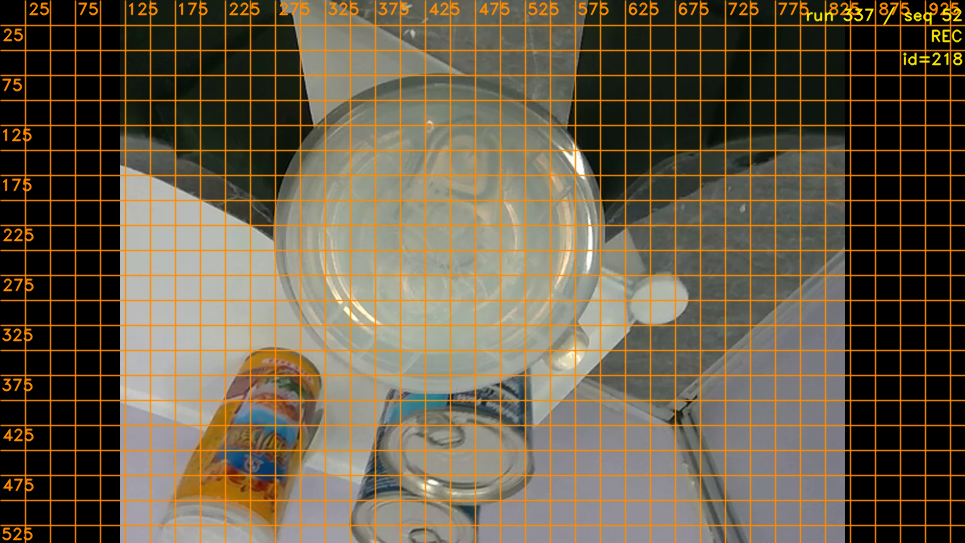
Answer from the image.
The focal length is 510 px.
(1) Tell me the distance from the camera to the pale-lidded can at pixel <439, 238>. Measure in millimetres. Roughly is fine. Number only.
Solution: 101
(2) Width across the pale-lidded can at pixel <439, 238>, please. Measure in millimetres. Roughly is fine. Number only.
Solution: 66
